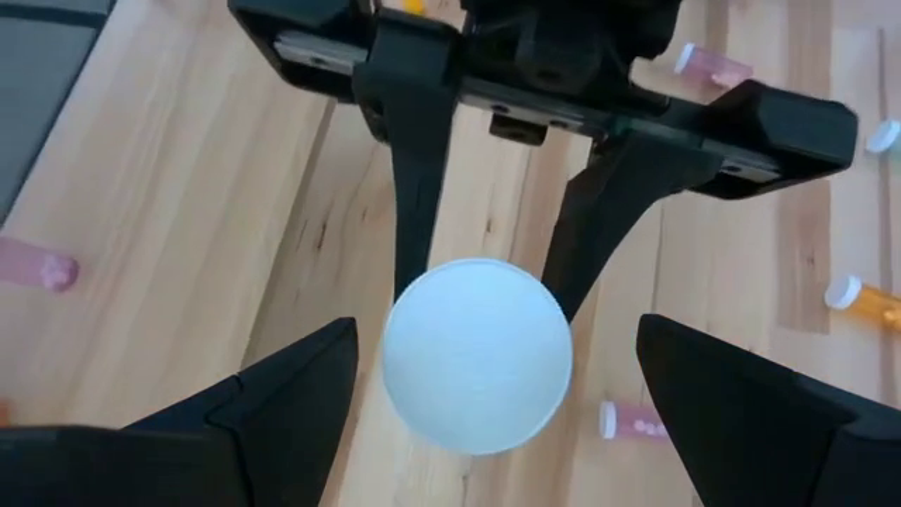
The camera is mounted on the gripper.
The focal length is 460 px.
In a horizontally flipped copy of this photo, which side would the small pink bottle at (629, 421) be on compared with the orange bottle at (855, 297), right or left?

right

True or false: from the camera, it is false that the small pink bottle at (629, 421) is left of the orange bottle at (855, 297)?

false

